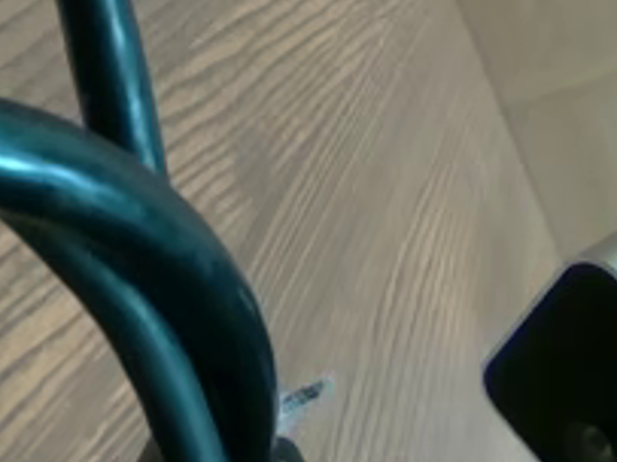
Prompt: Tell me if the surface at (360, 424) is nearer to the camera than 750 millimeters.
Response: yes

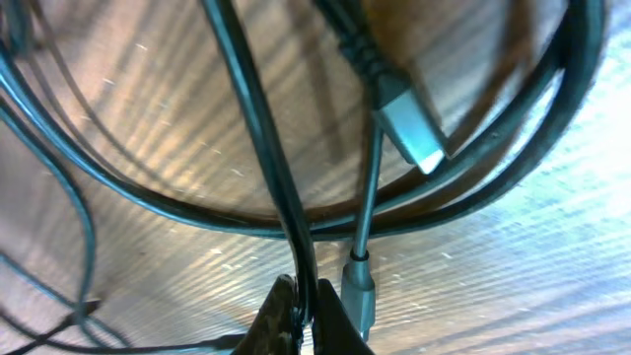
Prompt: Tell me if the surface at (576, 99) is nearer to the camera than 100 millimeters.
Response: yes

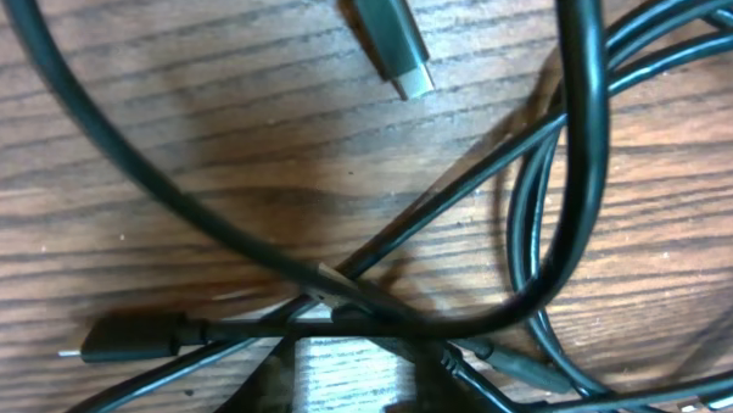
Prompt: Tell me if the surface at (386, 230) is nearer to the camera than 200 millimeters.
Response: yes

